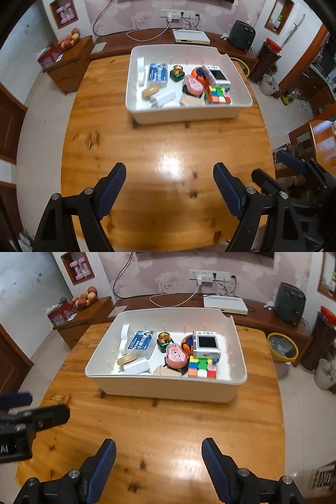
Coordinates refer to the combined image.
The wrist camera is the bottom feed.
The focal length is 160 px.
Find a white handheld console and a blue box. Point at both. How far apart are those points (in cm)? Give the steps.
White handheld console: at (207, 344), depth ~ 29.9 cm
Blue box: at (141, 340), depth ~ 39.2 cm
Gap in the image plane ~ 15.1 cm
Depth gap = 39.2 - 29.9 = 9.3 cm
Distance = sqrt(gap in the image plane**2 + depth gap**2) = sqrt(15.1**2 + 9.3**2) = 17.7 cm
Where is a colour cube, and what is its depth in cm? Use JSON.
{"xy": [202, 369], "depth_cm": 28.8}
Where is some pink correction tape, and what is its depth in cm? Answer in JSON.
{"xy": [176, 355], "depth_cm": 33.3}
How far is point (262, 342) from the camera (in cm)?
37.7
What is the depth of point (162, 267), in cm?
97.4
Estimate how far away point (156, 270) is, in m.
1.010
